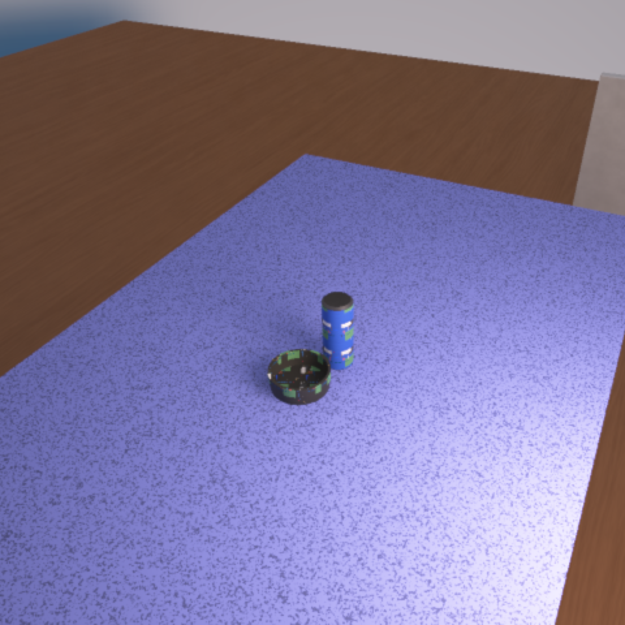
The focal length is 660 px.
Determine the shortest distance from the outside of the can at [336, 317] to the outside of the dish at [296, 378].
0.8 cm
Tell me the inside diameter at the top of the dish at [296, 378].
9.6 cm
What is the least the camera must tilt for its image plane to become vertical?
36 deg
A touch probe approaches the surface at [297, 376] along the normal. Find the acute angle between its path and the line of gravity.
0 deg
